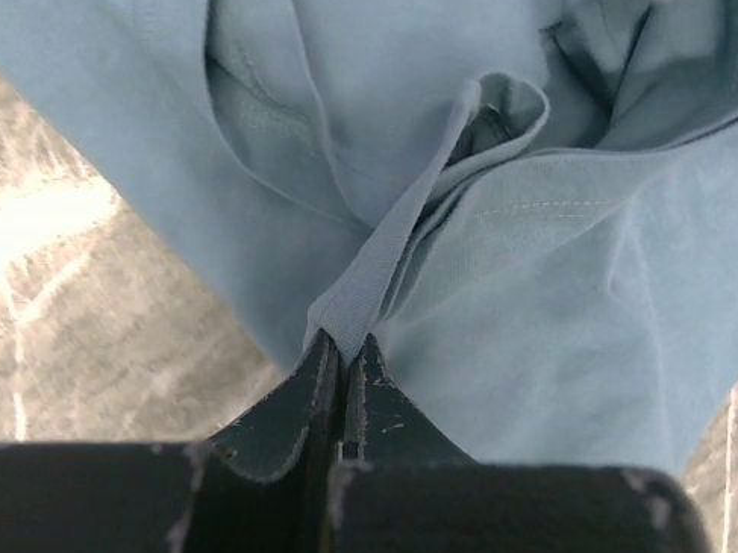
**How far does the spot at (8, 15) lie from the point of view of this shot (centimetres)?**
Estimated at 16.6 cm.

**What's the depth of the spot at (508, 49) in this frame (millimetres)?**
I'd estimate 205 mm.

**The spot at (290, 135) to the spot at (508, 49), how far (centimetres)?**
I get 8.3 cm.

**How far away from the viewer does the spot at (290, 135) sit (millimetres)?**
About 189 mm from the camera.

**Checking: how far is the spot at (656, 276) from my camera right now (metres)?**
About 0.232 m.

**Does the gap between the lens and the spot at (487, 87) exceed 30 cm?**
Nope

